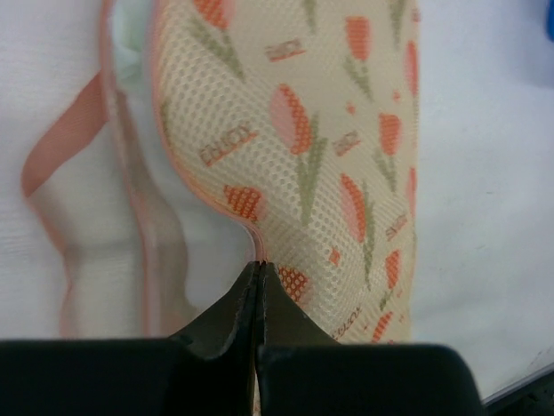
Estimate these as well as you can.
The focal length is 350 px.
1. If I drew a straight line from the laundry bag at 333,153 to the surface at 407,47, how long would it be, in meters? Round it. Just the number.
0.10
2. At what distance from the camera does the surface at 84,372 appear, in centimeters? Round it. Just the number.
3
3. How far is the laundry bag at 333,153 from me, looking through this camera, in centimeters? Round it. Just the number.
17
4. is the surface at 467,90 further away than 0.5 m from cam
no
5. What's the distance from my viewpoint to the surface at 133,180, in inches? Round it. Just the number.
7
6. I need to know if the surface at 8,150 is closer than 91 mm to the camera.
no
